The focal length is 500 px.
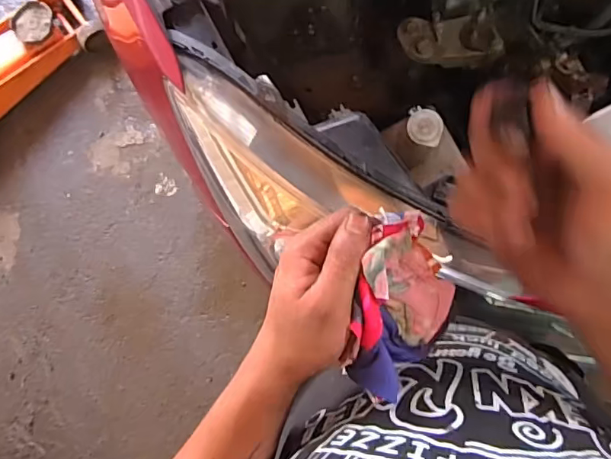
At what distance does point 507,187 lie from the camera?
26.6 centimetres

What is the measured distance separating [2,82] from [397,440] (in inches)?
62.55

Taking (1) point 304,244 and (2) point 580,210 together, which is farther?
(1) point 304,244

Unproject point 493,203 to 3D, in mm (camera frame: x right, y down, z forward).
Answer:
(102, -14, 274)

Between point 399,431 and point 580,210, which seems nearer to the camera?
point 580,210

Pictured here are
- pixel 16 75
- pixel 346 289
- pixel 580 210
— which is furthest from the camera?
pixel 16 75

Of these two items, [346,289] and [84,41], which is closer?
[346,289]

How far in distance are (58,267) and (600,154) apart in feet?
4.969

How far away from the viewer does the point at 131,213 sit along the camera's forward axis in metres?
1.458

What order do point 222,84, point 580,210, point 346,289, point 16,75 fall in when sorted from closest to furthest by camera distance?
point 580,210
point 346,289
point 222,84
point 16,75

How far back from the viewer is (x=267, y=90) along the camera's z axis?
1.795ft

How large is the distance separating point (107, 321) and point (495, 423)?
1.303 metres

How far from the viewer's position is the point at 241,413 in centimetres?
33.1

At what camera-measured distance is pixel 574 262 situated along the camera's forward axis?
26.6 cm

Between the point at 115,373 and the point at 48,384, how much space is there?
21.1 cm

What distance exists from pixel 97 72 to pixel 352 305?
1455 mm

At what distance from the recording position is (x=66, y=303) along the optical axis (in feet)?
4.768

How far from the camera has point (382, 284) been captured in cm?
29.6

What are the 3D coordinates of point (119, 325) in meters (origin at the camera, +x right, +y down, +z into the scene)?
(-0.521, 0.270, 1.409)

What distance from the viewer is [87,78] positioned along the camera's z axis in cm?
151.4

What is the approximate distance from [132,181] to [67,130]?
0.941ft

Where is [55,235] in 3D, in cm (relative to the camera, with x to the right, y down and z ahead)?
(-73.4, 1.9, 148.2)

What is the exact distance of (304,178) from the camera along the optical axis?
579mm
